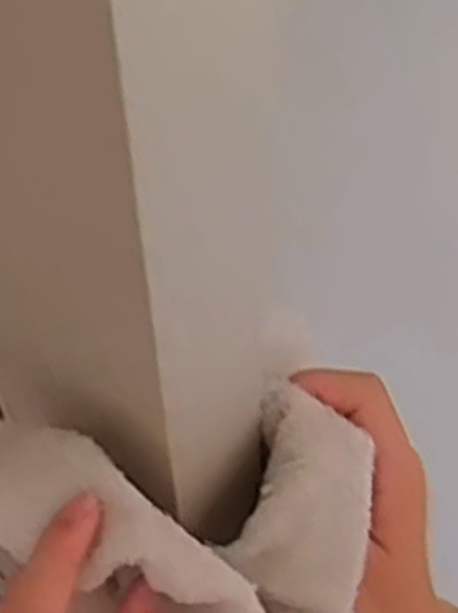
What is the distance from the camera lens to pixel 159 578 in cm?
33.6

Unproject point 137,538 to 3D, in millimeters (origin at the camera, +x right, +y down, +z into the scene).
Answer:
(-29, 74, 334)

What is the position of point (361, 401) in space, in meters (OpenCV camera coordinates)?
(0.051, 0.037, 0.403)

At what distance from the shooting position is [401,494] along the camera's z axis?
1.338 ft

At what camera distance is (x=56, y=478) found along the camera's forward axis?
1.136 feet

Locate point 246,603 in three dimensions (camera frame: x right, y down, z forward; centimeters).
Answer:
(0.6, 10.2, 35.9)

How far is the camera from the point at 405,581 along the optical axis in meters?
0.409

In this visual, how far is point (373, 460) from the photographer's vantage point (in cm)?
39.7

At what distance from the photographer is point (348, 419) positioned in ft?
1.324

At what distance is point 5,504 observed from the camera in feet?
1.143

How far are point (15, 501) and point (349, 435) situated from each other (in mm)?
125

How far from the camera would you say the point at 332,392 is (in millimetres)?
403

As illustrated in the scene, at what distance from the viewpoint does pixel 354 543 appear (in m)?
0.387
